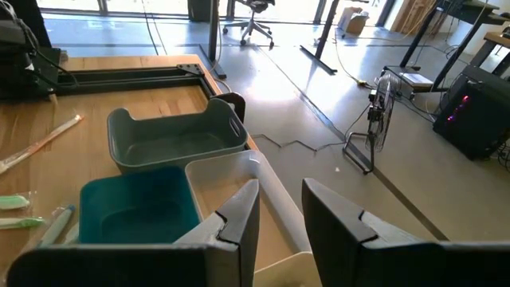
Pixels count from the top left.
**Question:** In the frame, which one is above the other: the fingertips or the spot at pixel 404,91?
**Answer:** the spot at pixel 404,91

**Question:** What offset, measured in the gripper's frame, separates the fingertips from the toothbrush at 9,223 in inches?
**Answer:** 12.9 in to the left, 6.0 in down, 6.7 in forward

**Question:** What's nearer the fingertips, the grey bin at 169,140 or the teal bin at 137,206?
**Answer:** the teal bin

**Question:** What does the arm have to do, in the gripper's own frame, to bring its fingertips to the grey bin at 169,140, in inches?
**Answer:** 7.2 in to the left, 4.4 in down, 14.3 in forward

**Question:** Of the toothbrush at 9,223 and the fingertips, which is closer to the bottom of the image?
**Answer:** the toothbrush at 9,223

